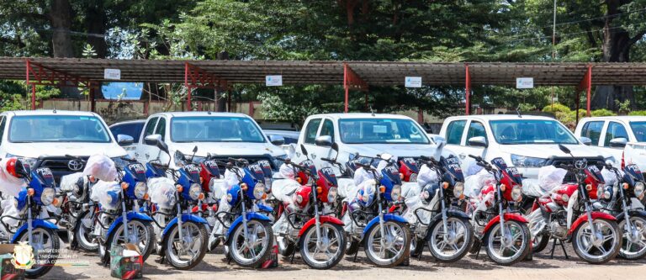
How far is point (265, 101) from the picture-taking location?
34344mm

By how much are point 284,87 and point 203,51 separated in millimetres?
6779

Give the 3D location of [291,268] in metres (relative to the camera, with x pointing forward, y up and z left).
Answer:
(9.77, -1.37, 0.34)

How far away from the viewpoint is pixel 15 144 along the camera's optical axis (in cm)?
1280

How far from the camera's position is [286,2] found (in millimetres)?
30859

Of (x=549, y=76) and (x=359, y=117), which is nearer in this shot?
(x=359, y=117)

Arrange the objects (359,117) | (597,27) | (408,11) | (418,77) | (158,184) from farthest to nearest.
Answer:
1. (597,27)
2. (408,11)
3. (418,77)
4. (359,117)
5. (158,184)

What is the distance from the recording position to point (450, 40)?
29.7 meters

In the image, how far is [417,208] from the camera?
10164mm

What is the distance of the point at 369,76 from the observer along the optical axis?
24531 mm

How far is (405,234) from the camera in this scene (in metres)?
9.61

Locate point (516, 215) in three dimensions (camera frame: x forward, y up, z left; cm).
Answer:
(991, -82, -210)

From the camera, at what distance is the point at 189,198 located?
9633 millimetres

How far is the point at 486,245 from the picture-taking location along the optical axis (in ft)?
33.1

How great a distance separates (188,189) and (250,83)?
61.7 ft

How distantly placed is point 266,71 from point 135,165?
1411cm

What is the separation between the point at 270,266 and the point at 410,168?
7.26ft

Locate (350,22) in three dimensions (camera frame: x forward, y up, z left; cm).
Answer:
(3019, 388, -90)

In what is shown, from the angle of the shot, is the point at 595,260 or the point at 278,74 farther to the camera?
the point at 278,74

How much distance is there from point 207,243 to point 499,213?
3233 millimetres

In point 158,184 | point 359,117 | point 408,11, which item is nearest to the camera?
point 158,184

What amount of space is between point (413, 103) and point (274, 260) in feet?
68.8

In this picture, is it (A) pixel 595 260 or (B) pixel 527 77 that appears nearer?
(A) pixel 595 260
